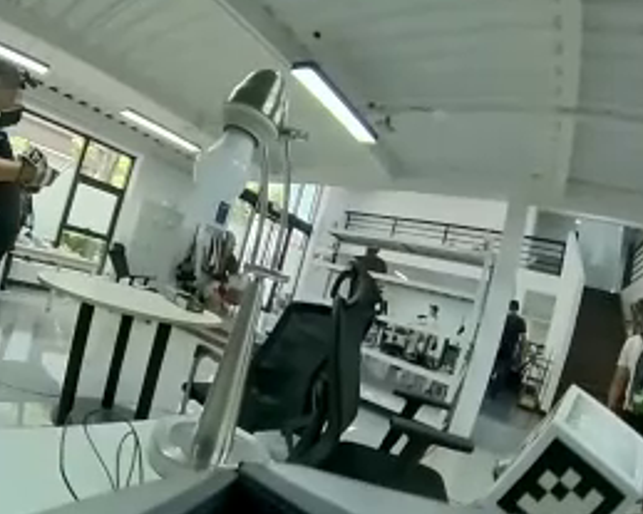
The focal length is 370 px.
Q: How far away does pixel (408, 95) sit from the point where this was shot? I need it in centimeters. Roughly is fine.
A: Depth: 315 centimeters.
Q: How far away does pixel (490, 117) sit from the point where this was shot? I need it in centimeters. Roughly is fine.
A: Depth: 310 centimeters.
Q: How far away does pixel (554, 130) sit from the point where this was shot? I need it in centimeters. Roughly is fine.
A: Depth: 296 centimeters.
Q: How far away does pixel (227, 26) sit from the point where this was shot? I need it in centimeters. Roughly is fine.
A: Depth: 259 centimeters.
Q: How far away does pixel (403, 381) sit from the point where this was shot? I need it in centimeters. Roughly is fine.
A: Depth: 425 centimeters.
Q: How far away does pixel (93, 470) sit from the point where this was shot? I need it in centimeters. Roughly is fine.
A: Depth: 29 centimeters.
